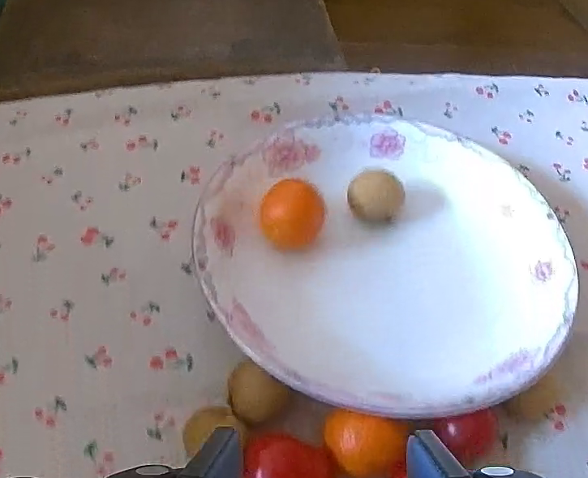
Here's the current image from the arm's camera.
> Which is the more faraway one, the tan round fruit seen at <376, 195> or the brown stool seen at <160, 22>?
The brown stool.
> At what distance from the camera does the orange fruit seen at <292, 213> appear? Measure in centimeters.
29.2 centimeters.
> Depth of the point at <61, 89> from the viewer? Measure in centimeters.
38.8 centimeters.
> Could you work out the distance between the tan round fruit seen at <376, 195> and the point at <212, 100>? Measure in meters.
0.139 meters.
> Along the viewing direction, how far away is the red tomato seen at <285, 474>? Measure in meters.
0.209 meters.
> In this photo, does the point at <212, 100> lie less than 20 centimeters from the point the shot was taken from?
Nope.
